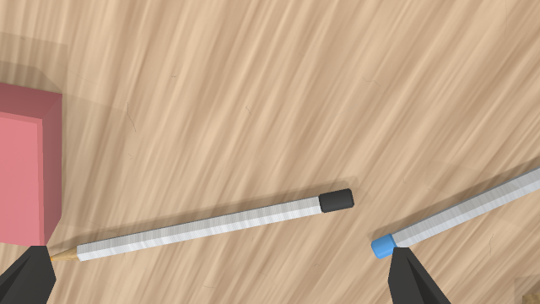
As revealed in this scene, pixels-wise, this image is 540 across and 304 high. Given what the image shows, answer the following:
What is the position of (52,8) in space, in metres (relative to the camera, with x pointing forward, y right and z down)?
(0.182, -0.078, -0.052)

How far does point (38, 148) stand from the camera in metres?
0.185

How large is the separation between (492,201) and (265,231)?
3.97 inches

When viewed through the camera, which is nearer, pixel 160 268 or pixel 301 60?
pixel 301 60

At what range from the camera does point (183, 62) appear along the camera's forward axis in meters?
0.193

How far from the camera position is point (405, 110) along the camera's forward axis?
205 millimetres

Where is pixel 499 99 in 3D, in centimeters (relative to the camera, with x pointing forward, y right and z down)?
(20.3, 9.2, -2.1)

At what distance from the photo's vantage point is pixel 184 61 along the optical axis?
0.193 metres

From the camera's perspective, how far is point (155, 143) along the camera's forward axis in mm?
212

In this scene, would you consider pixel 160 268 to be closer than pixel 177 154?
No

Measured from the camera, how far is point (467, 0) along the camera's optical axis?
183 mm

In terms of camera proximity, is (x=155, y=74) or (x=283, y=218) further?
(x=283, y=218)

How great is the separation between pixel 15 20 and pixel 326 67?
11.5cm

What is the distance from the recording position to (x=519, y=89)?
20.1cm

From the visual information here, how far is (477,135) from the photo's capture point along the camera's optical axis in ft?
0.695

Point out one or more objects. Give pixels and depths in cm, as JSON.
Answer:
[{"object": "block", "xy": [29, 165], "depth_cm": 18.9}, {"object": "pencil", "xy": [210, 226], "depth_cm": 22.6}]

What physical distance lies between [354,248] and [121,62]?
0.135 metres

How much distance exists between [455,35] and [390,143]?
0.164 ft
